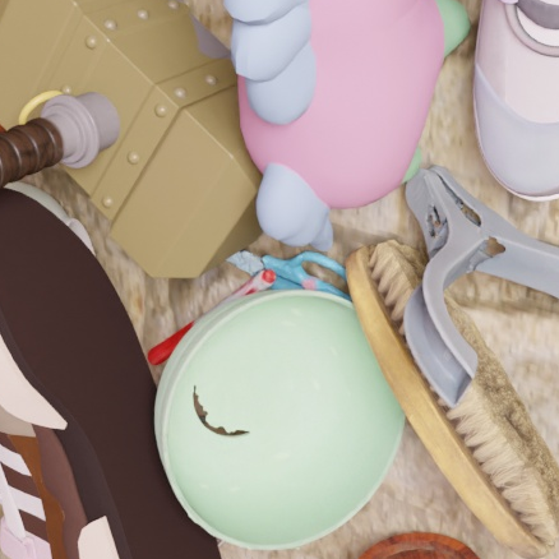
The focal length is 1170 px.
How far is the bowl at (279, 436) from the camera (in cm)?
67.5
